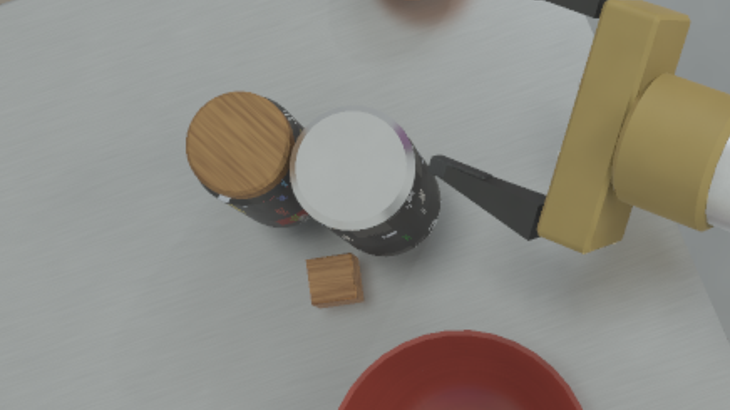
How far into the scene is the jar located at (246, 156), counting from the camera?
about 77.7 centimeters
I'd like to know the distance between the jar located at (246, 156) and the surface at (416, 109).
about 14.4 centimeters
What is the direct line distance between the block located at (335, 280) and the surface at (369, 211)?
about 10.5 centimeters
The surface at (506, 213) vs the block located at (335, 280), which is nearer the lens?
the surface at (506, 213)
